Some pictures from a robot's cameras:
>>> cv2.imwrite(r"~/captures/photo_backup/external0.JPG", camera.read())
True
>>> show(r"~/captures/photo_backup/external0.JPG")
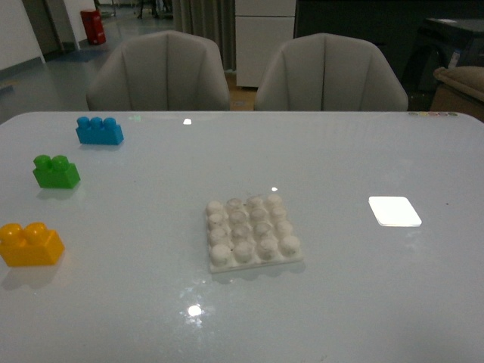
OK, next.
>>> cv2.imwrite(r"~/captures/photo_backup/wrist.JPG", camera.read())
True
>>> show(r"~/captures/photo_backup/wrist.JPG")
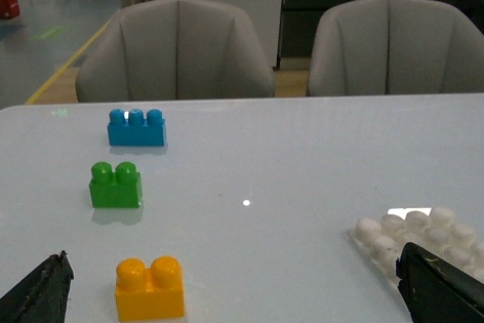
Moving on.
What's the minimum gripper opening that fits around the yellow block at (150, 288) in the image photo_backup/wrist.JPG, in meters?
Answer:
0.063 m.
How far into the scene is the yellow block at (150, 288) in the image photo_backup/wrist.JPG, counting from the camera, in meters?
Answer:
0.374 m.
